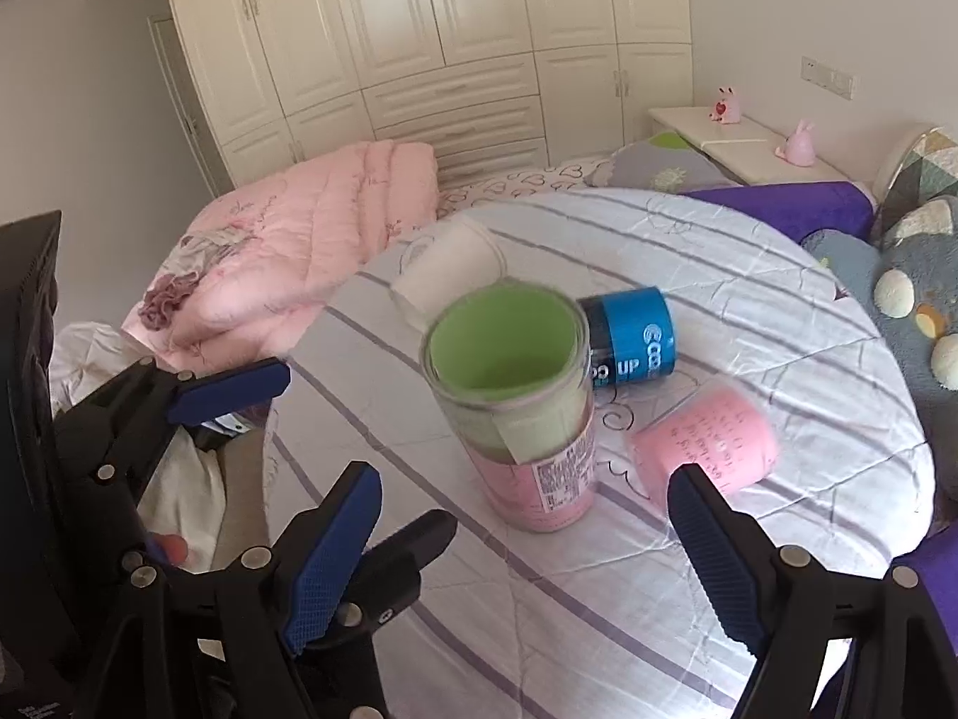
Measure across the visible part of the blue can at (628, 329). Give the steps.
Real span ≈ 6.1 cm
Edges: (622, 292), (638, 382)
Apparent span = sqrt((638 - 622)^2 + (382 - 292)^2) = 91 px
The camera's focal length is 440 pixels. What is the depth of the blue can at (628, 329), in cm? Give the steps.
Depth = focal length * real span / apparent span = 440 * 6.1 / 91 = 29.5 cm
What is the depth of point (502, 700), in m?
0.173
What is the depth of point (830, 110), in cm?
97.8
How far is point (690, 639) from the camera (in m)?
0.182
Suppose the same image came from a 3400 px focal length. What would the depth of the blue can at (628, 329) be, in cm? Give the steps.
Depth = focal length * real span / apparent span = 3400 * 6.1 / 91 = 227.9 cm
